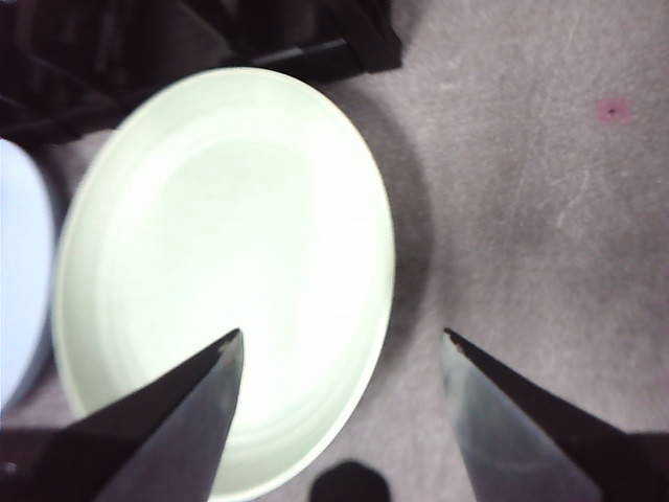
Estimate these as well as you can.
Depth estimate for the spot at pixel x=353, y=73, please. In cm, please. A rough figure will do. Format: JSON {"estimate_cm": 23}
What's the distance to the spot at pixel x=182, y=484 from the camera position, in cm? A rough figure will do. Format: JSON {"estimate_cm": 9}
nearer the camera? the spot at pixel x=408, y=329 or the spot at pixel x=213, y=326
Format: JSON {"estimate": "spot at pixel x=408, y=329"}
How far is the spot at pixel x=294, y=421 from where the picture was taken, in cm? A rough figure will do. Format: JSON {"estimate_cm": 22}
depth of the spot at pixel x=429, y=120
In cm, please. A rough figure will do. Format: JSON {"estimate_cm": 22}
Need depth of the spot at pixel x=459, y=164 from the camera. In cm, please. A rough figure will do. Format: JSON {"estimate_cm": 21}
